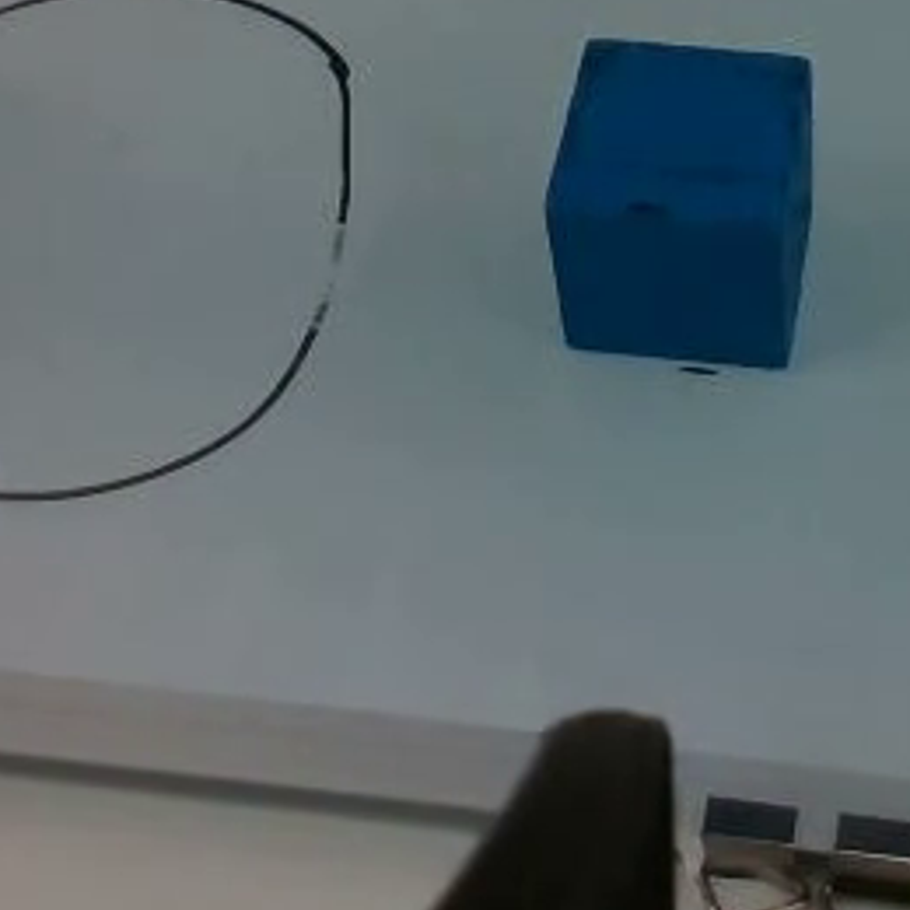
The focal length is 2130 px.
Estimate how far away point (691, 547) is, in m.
0.44
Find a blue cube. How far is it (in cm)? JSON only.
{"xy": [684, 159], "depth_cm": 43.7}
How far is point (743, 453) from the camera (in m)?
0.45
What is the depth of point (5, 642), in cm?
43.0
